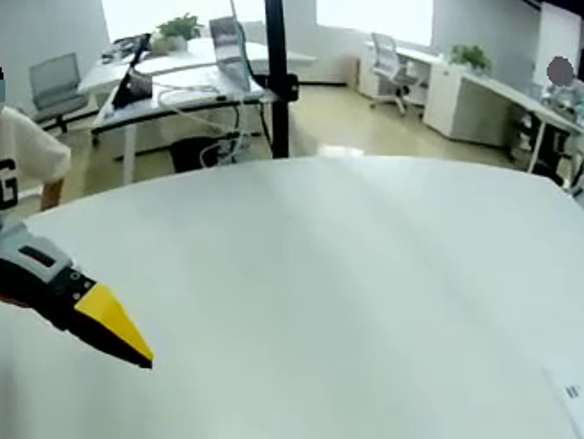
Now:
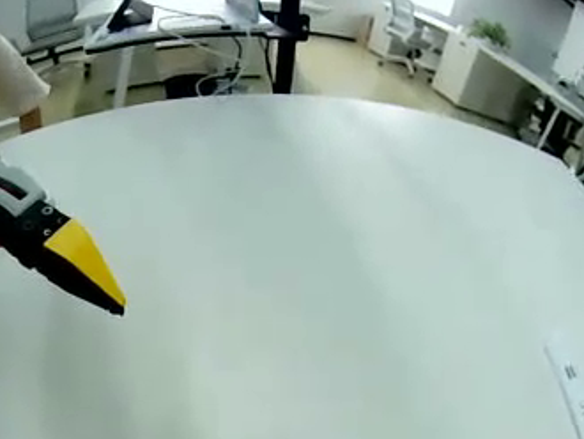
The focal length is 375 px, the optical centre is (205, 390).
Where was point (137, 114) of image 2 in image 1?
[149, 187]
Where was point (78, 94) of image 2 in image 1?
[89, 161]
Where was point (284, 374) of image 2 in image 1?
[297, 426]
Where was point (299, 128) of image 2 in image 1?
[299, 190]
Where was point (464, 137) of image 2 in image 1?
[456, 176]
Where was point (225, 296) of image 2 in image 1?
[241, 359]
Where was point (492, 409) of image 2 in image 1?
out of view
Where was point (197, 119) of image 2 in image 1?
[203, 189]
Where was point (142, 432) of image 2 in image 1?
out of view
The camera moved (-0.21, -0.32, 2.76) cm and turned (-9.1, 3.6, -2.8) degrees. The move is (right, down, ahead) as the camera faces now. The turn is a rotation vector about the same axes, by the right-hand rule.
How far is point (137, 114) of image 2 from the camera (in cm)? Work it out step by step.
Match in image 1: (149, 187)
Lens distortion: too large to triangulate
Estimated depth ≈ 39.3 cm
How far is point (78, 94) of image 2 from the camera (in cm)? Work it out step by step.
Match in image 1: (89, 161)
Lens distortion: too large to triangulate
Estimated depth ≈ 183.9 cm
